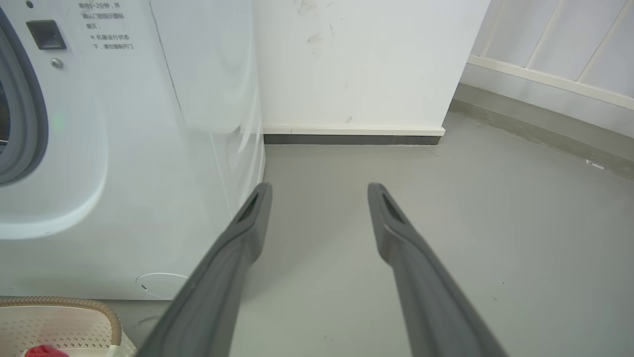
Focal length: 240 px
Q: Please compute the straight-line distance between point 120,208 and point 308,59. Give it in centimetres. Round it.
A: 67
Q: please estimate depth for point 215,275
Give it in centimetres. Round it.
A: 7
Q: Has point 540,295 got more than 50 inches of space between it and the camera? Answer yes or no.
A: no
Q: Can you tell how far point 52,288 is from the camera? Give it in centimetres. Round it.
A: 42
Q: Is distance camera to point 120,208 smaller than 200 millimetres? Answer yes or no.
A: no
